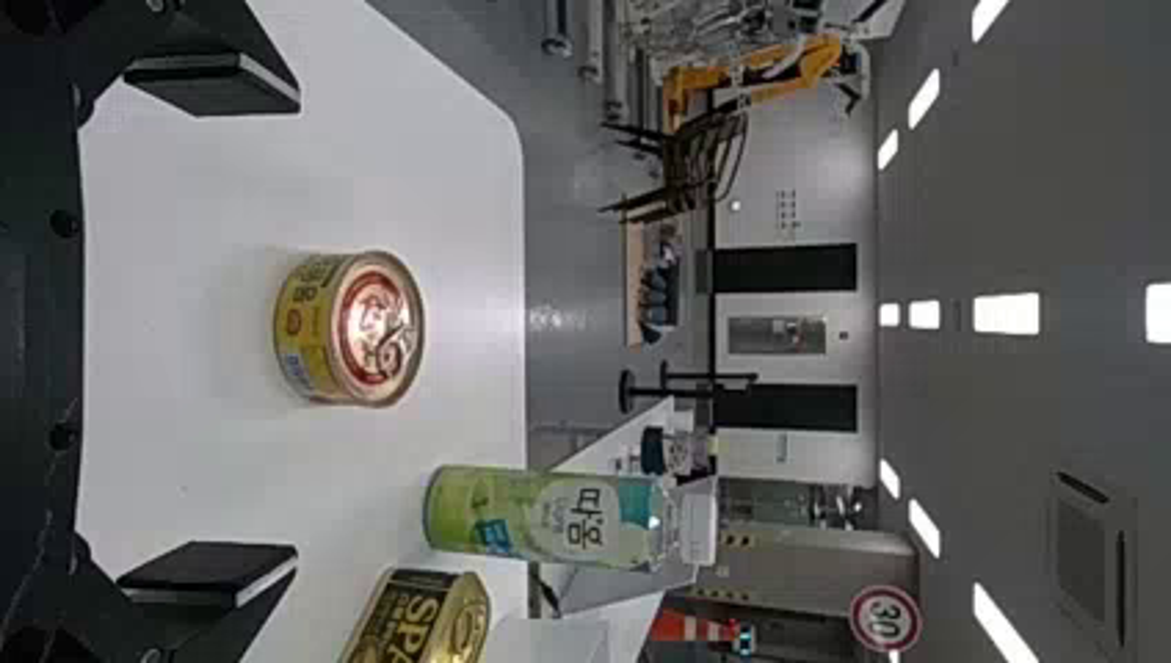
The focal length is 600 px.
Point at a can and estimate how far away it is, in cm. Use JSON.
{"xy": [346, 321], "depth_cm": 27.1}
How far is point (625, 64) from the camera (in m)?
3.979
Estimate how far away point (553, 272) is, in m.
3.177
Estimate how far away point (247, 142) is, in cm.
25.2
